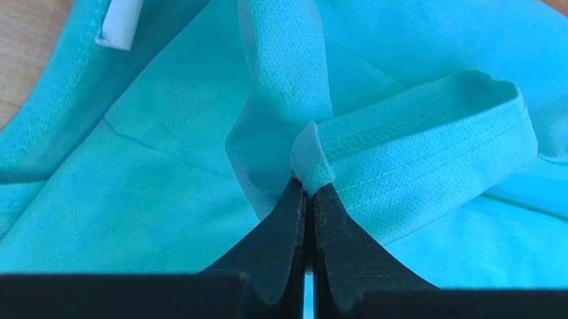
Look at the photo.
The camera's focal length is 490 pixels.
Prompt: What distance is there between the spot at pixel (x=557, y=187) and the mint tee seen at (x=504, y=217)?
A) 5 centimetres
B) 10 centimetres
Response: A) 5 centimetres

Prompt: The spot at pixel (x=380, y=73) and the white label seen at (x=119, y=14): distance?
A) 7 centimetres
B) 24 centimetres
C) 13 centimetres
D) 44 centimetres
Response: C) 13 centimetres

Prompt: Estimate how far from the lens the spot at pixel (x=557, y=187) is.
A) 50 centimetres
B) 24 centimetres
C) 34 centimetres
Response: C) 34 centimetres

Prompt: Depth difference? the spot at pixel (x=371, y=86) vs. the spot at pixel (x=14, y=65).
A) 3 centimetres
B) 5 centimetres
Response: B) 5 centimetres

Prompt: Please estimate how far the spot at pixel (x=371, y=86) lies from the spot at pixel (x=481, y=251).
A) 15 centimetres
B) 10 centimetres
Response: A) 15 centimetres

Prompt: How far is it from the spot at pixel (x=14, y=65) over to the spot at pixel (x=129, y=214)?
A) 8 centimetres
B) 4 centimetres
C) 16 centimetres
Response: A) 8 centimetres

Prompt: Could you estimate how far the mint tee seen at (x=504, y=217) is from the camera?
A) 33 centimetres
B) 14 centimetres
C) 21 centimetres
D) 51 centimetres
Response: A) 33 centimetres

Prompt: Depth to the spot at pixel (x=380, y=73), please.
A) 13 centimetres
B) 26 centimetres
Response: B) 26 centimetres

